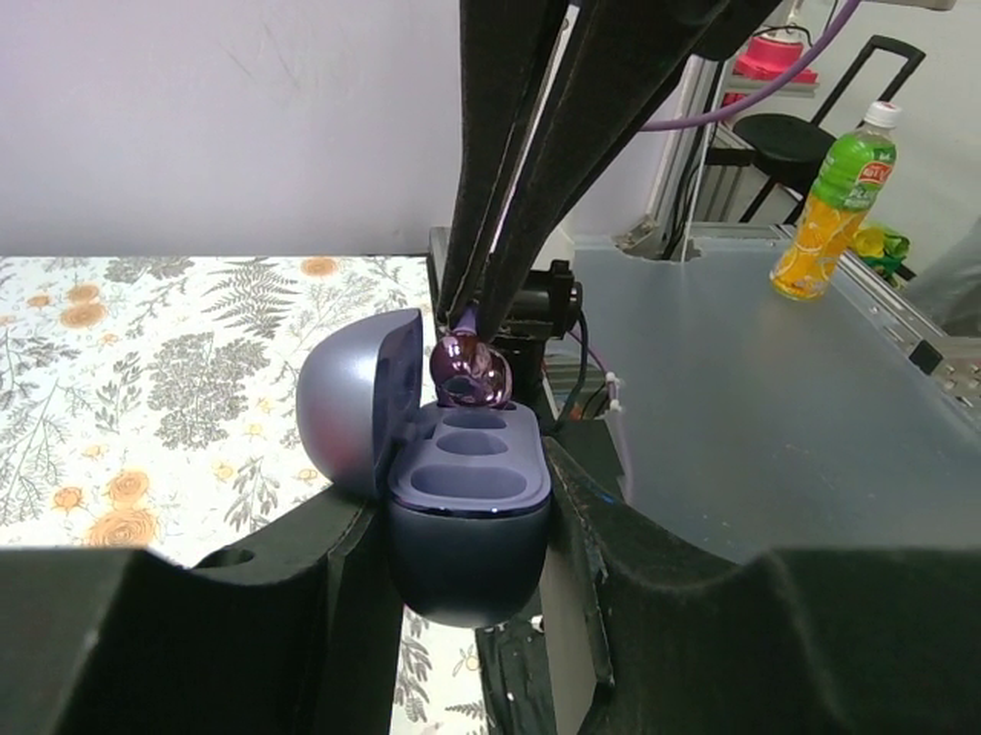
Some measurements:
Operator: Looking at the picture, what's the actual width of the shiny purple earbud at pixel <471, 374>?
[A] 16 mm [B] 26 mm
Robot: [A] 16 mm
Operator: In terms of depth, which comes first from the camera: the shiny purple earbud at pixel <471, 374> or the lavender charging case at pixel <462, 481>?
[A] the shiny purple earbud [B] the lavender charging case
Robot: [B] the lavender charging case
